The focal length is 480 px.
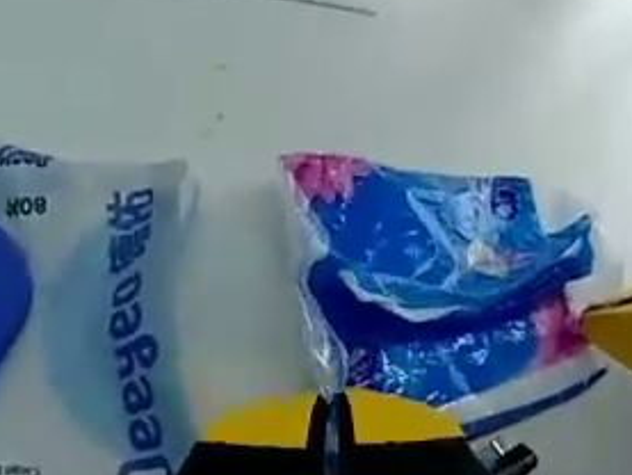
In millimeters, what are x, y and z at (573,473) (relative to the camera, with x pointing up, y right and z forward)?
(-96, 98, 153)

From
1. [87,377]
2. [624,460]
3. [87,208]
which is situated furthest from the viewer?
[624,460]

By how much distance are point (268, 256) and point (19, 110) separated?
11.4cm

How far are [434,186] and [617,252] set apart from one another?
0.135 metres

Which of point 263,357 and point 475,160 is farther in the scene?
point 475,160

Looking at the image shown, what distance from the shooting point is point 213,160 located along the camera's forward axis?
17.9 centimetres

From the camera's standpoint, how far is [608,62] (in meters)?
0.409

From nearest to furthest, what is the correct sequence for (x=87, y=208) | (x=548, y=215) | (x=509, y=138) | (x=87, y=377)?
(x=87, y=377)
(x=87, y=208)
(x=548, y=215)
(x=509, y=138)

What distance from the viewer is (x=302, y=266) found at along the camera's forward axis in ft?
0.500

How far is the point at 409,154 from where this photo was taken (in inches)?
8.55

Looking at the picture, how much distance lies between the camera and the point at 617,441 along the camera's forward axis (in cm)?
16.6

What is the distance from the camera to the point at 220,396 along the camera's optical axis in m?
0.134

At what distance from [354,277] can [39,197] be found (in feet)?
0.341

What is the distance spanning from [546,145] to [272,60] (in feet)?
0.561

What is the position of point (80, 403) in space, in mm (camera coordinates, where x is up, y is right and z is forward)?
(-44, -61, 109)

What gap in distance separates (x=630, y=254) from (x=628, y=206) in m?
0.045

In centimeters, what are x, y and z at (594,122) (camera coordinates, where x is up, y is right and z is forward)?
(8.2, 21.0, 31.1)

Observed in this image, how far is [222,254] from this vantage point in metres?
0.159

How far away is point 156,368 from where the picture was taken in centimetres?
11.1

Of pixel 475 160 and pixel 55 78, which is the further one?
pixel 475 160

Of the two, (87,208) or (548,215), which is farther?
(548,215)

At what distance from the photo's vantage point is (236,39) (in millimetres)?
223

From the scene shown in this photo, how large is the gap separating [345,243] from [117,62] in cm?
12.8
